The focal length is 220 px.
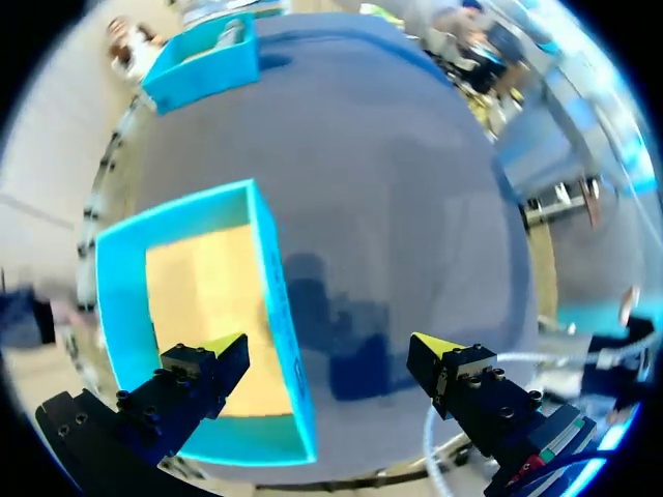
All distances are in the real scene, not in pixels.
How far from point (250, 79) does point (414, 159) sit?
46.8cm

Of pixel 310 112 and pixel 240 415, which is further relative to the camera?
pixel 310 112

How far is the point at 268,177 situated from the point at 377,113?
11.92 inches

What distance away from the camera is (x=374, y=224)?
0.390 m

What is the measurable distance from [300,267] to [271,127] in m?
0.307

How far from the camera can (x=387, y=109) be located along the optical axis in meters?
0.443

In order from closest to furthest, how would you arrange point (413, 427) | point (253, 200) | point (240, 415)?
1. point (253, 200)
2. point (240, 415)
3. point (413, 427)

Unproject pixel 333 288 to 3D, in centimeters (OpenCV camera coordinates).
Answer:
(0.6, 5.8, 36.6)

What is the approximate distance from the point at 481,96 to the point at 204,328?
9.912ft

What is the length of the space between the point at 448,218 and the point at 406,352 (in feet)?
0.922

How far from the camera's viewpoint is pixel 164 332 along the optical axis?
31.5 cm

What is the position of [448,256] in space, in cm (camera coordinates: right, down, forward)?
(23.7, 0.5, 39.5)

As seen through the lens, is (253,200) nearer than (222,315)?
Yes

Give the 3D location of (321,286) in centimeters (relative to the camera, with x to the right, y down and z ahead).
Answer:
(-1.3, 5.5, 36.4)

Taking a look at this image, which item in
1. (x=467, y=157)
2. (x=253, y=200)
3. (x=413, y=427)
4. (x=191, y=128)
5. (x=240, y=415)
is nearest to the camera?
(x=253, y=200)

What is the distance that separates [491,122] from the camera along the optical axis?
4.760 ft

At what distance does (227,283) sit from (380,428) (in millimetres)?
412

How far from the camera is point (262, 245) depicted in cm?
23.3

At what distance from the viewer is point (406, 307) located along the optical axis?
37.3cm

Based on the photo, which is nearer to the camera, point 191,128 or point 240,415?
point 240,415

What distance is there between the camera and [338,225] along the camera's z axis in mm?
383

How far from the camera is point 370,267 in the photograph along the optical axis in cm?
37.7

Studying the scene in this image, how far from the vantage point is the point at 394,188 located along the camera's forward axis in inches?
15.97
